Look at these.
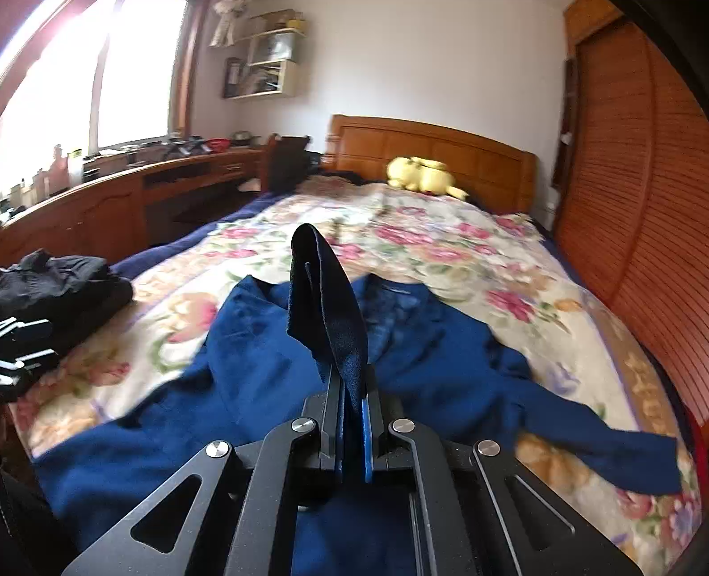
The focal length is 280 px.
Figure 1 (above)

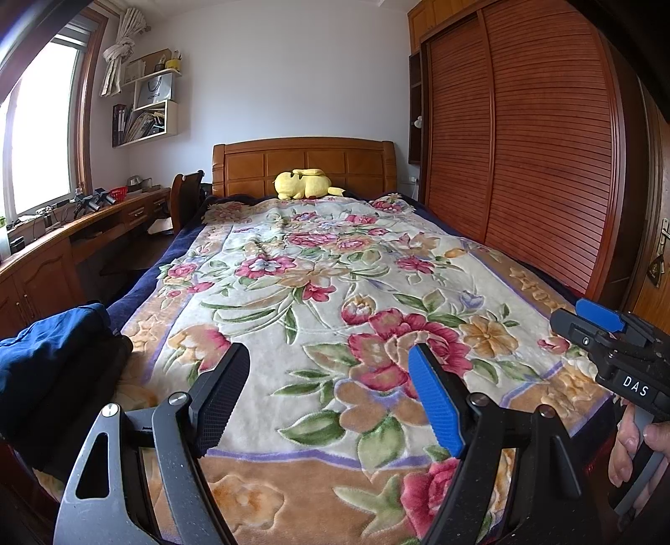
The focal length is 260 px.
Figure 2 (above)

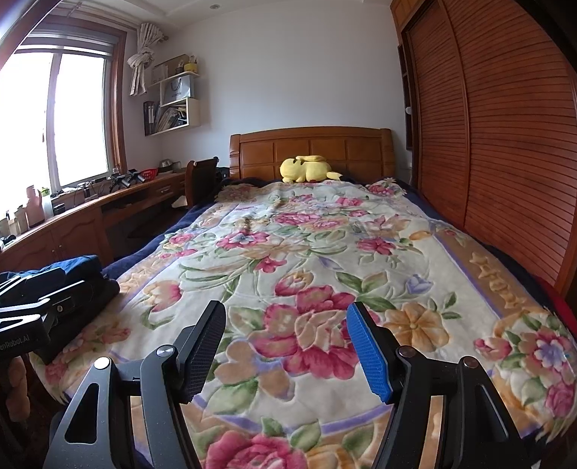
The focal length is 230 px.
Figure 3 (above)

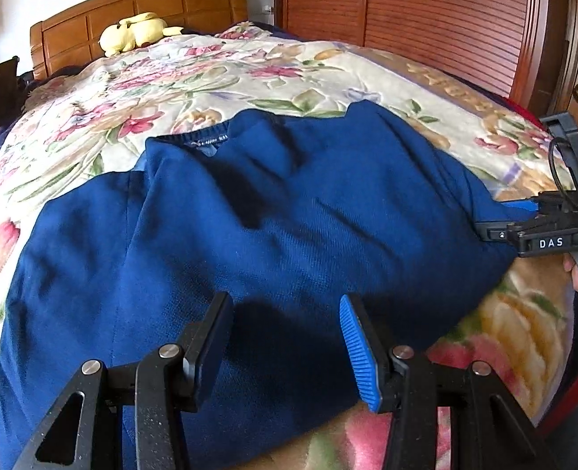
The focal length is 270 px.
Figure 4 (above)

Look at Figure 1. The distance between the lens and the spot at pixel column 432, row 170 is 1.448 meters.
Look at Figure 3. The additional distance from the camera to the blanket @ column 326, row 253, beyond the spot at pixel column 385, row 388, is 0.657 meters.
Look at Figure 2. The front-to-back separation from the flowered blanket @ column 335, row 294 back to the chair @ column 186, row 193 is 0.506 meters.
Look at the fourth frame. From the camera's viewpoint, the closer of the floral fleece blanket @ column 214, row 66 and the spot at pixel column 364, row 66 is the spot at pixel column 364, row 66.
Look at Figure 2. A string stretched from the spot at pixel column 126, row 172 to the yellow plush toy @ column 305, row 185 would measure 1.554 meters.
